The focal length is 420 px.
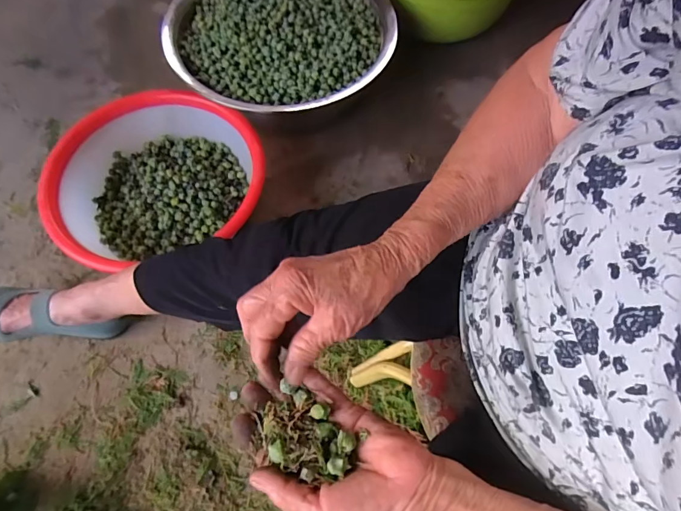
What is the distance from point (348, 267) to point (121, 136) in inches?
28.33

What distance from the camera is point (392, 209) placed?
1.540 ft

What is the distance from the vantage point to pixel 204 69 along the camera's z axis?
0.798 meters

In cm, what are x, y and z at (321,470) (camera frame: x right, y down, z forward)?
(-1.3, 14.8, 28.8)

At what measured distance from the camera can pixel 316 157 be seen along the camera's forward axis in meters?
0.872

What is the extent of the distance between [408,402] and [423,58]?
0.770 meters

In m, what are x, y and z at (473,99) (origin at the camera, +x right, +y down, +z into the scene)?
(0.304, -0.356, 0.948)

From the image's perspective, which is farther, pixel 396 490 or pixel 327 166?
pixel 327 166

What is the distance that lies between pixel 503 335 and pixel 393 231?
0.103 meters

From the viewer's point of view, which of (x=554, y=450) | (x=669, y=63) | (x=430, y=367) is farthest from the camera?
(x=430, y=367)

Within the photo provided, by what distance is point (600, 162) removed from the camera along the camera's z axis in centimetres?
19.9

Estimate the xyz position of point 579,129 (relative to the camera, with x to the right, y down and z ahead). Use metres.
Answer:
(0.140, -0.074, 0.244)

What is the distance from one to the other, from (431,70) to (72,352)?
91.9 centimetres

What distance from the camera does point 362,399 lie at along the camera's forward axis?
0.667 meters

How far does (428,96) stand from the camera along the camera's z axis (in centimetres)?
94.2

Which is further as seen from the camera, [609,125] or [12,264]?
[12,264]

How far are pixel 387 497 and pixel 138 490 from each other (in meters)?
0.511

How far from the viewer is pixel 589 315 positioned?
0.212 metres

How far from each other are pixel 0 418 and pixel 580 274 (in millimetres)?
822

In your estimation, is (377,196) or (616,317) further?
(377,196)

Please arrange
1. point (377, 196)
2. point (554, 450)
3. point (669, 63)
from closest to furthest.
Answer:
point (669, 63) → point (554, 450) → point (377, 196)

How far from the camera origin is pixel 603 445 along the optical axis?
227 mm

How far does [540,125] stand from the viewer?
299mm
